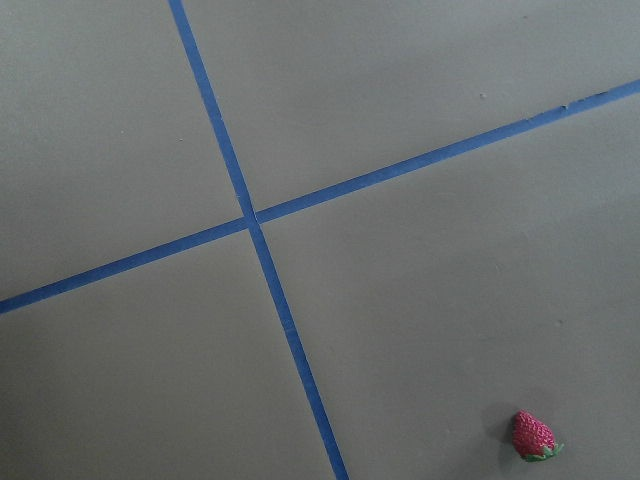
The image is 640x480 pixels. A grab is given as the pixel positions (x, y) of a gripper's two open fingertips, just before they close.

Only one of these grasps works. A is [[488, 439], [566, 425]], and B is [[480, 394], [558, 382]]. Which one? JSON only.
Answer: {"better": "A", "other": "misses"}

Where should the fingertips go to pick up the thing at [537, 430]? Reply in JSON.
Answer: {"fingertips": [[503, 459], [548, 410]]}

